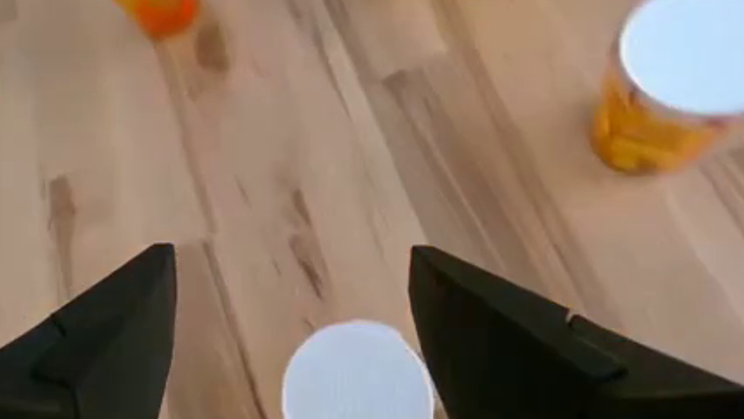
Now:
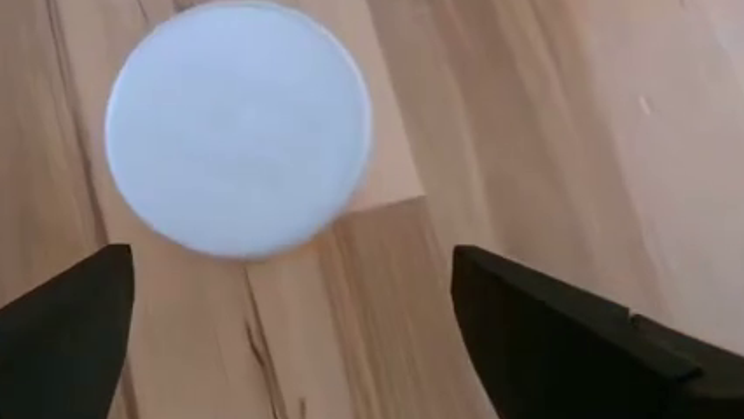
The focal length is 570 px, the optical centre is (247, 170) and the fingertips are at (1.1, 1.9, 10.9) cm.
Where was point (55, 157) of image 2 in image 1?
[229, 377]
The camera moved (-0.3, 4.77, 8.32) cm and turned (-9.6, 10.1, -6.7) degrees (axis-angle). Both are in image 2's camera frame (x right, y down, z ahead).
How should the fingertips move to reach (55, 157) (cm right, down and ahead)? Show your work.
Same point in image 1: (229, 377)
Lens distortion: small
Without the rotation = (229, 377) rotated by (9.6, -10.1, 6.7) degrees = (112, 269)
Parallax in y = 269 - 157 = 112 px
Pixels from centre = 269 - 170 = 99 px
Depth = (focal length × move down - pixels from centre × move ahead) / parallax = (570 × 4.77 - 99 × 8.32) / 112 = (2718.9 - 823.68) / 112 = 1895.22 / 112 = 16.9 cm
Right of the camera = (x - centre x) × depth / focal length = (55 - 247) × 16.9 / 570 = -5.7 cm
Down from the camera = (y - centre y) × depth / focal length = (157 - 170) × 16.9 / 570 = -0.4 cm
Offset = (right, down, depth) - fingertips = (-5.7, -0.4, 16.9) - (1.1, 1.9, 10.9) = (-6.8, -2.3, 6.0) cm
Would the fingertips close on that exact spot? no
